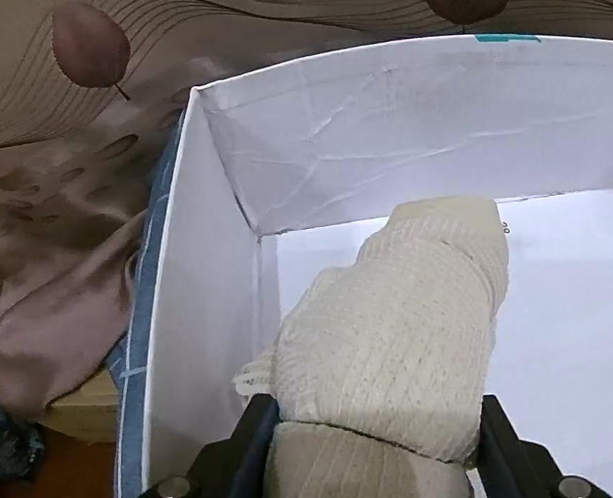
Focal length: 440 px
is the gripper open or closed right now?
It's closed on the cream cloth, with a dark finger on either side of it.
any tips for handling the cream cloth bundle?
It looks soft and loosely wrapped, so move it slowly and keep it from unravelling or snagging.
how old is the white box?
Can't tell its age from a photo.
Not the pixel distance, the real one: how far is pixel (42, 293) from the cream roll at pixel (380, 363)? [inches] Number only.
21.2
